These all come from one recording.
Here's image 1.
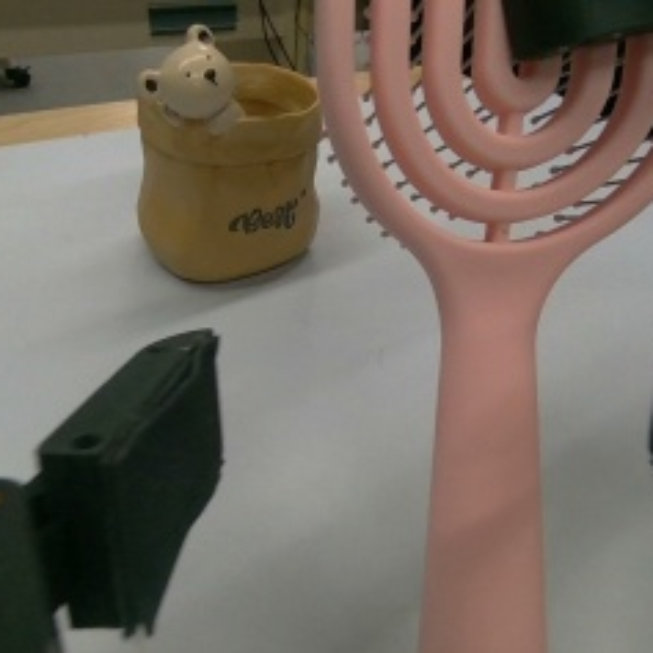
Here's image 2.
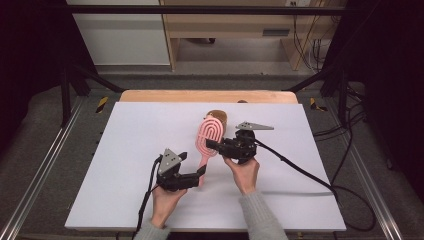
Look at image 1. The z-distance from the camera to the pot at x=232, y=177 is 24.5 centimetres.
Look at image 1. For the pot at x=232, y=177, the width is 7.2 centimetres.
